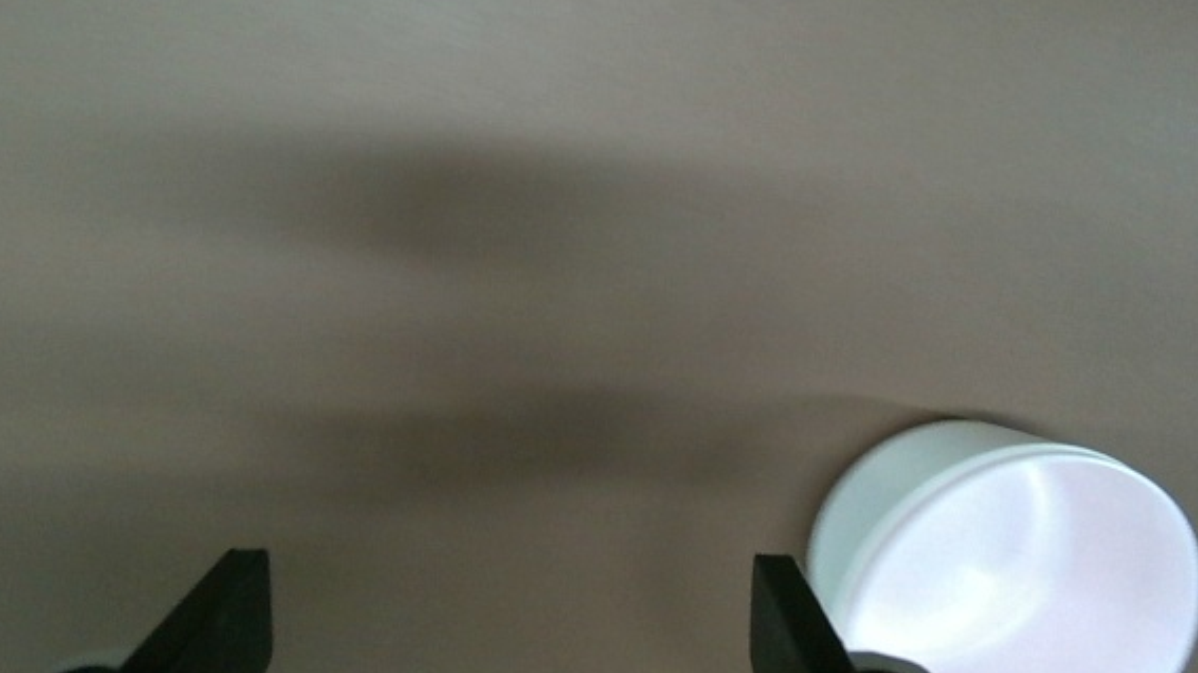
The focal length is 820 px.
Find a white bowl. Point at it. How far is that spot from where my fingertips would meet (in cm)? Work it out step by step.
Where the fingertips would meet: pixel (514, 569), depth ≈ 16.4 cm
White bowl: pixel (1002, 558), depth ≈ 29.7 cm
Ahead = object depth - fingertip depth = 29.7 - 16.4 = 13.3 cm
Right of the fingertips ≈ 17.0 cm
Down from the fingertips ≈ 4.7 cm
Straight-line distance = sqrt(ahead^2 + right^2 + down^2) = sqrt(13.3^2 + 17.0^2 + 4.7^2) = 22.1 cm
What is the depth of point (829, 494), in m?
0.293
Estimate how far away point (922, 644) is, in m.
0.300
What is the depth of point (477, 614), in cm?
28.7
